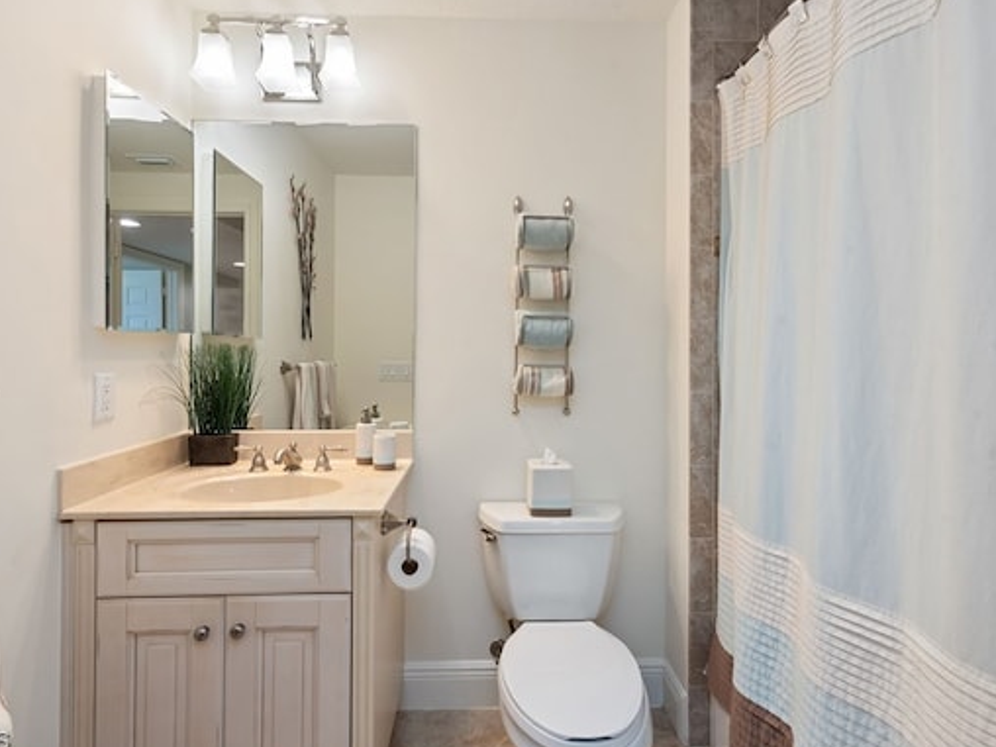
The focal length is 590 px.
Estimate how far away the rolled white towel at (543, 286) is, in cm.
193.8
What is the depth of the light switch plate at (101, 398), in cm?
149.7
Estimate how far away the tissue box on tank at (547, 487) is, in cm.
185.6
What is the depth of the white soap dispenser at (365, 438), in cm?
194.2
